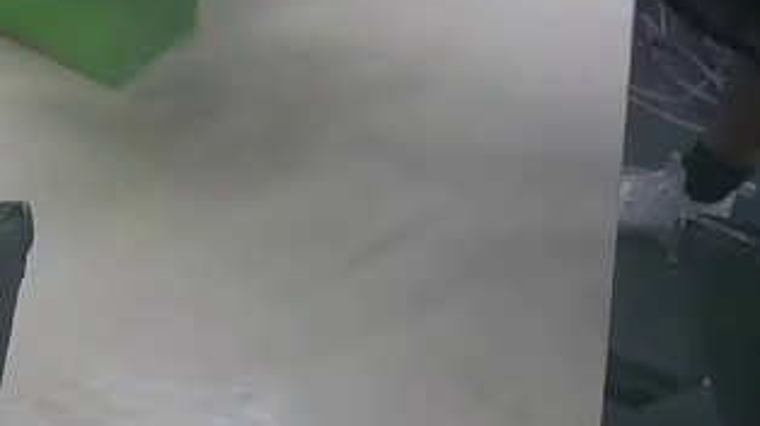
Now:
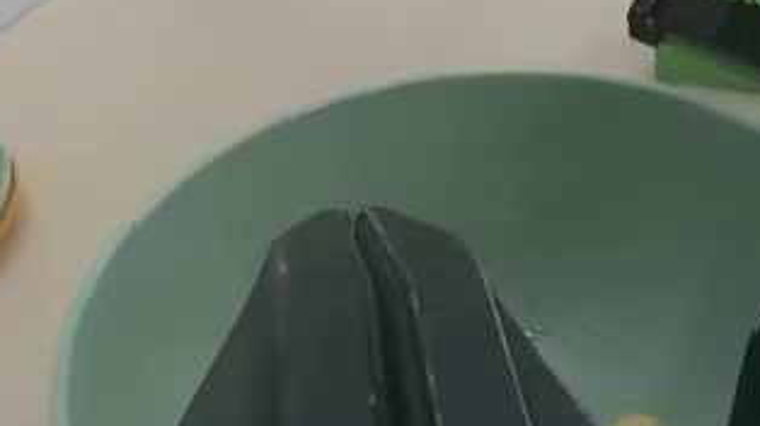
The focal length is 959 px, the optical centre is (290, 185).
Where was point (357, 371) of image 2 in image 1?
on the gripper
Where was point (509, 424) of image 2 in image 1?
on the gripper
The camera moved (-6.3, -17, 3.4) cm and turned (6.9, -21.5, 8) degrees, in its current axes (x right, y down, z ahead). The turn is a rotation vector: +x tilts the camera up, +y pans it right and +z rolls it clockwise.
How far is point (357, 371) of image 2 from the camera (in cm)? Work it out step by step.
Match in image 1: it moves with the camera, so can't triangulate
Depth ≈ 6.6 cm
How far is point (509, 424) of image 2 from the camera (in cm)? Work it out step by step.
Match in image 1: it moves with the camera, so can't triangulate
Depth ≈ 6.4 cm
